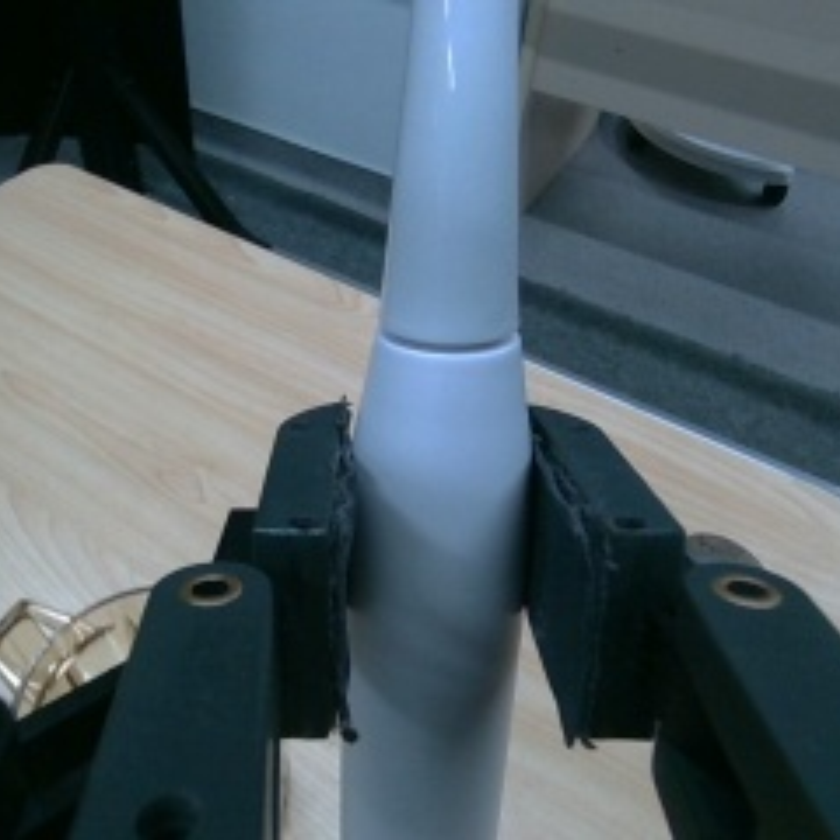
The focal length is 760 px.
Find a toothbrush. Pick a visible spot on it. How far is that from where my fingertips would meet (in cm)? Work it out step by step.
Where the fingertips would meet: at (425, 478), depth ≈ 11.2 cm
Toothbrush: at (439, 474), depth ≈ 8.7 cm
Forward = object depth - fingertip depth = 8.7 - 11.2 = -2.5 cm
Right of the fingertips ≈ 0.0 cm
Down from the fingertips ≈ -0.2 cm
Straight-line distance = √(forward² + right² + down²) = √((-2.5)² + 0.0² + (-0.2)²) = 2.5 cm
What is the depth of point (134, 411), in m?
0.419
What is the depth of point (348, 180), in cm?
161.4
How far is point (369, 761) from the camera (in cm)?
11.0
